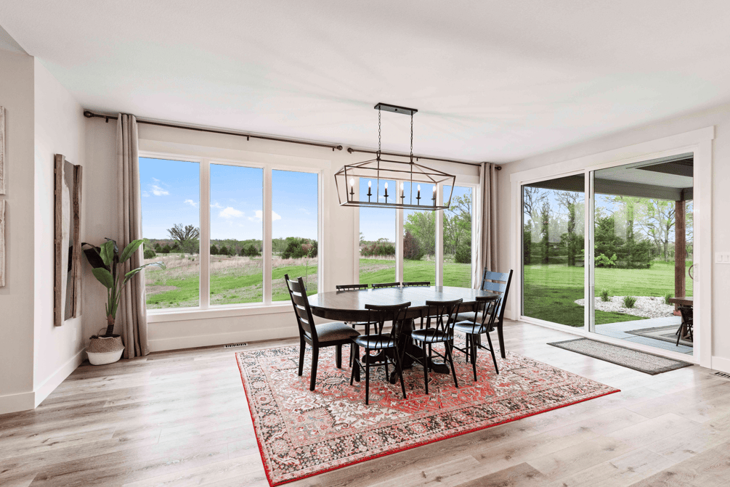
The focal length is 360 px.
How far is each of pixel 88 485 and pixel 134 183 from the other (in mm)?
3005

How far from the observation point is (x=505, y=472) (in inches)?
77.9

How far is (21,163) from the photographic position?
2671mm

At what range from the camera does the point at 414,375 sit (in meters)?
3.36

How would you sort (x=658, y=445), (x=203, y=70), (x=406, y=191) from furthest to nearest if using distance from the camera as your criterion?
(x=406, y=191), (x=203, y=70), (x=658, y=445)

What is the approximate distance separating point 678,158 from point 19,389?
6449 millimetres

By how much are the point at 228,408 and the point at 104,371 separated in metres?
1.65

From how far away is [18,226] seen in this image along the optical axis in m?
2.66

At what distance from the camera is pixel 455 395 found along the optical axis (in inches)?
116

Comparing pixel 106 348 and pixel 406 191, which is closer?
pixel 106 348

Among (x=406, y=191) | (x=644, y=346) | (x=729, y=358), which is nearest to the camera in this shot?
(x=729, y=358)

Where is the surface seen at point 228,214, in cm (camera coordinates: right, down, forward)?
(-174, -37, 460)

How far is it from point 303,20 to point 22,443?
3134mm

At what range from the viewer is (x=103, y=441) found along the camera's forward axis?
87.9 inches

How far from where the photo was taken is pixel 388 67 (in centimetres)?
279

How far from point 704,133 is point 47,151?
6.08 meters

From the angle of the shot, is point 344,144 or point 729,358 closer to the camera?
point 729,358

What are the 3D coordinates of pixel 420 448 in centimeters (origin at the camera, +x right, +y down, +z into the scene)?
(34, 124, 220)

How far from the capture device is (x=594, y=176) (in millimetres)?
4849

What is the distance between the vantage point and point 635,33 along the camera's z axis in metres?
2.35

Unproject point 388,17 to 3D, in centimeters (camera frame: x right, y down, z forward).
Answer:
(14, -136, 218)

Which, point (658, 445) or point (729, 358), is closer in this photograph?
point (658, 445)

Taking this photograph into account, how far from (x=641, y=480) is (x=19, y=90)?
472cm
